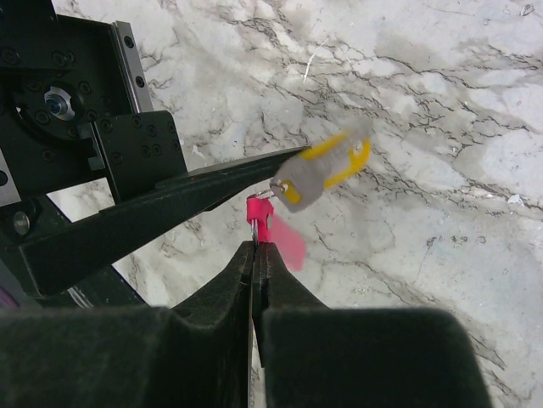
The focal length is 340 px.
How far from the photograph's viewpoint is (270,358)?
0.031 m

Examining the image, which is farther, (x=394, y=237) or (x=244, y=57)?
(x=244, y=57)

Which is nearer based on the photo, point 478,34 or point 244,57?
point 478,34

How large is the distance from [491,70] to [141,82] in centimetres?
24.3

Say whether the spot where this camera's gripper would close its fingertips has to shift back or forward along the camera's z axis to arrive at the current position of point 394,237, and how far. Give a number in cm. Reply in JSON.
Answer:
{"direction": "forward", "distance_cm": 12.7}

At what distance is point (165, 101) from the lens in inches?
13.52

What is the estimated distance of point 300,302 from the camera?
0.081 m

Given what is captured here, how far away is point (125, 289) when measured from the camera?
15.12 inches

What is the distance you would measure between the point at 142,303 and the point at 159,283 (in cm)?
3.6

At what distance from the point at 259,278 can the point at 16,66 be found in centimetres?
11.7

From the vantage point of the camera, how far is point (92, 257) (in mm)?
124

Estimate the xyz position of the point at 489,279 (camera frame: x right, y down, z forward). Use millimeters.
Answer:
(167, 57, 254)

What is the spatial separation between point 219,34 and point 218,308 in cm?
30.6

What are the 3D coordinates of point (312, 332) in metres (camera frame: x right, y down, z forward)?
(0.004, 0.012, 0.032)

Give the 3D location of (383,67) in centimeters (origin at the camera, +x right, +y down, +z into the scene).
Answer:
(8.9, -11.1, 26.8)

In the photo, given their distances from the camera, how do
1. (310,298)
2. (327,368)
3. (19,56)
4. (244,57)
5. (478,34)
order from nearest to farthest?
(327,368), (310,298), (19,56), (478,34), (244,57)

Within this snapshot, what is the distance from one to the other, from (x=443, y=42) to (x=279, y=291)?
254 millimetres

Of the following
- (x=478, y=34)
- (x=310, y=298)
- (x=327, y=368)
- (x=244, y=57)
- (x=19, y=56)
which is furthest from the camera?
(x=244, y=57)

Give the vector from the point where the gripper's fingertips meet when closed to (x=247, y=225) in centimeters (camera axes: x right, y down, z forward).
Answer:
(-1.8, 0.1, 17.4)

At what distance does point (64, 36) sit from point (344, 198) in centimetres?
22.1

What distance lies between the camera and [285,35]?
11.57 inches

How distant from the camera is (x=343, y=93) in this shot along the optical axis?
0.281 m

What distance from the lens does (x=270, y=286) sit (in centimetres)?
9.2

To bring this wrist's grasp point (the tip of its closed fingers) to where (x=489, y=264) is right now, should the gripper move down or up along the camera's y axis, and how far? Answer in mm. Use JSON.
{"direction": "down", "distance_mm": 27}

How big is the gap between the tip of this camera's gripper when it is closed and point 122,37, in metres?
0.126

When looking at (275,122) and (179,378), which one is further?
(275,122)

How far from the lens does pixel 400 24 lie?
0.261 m
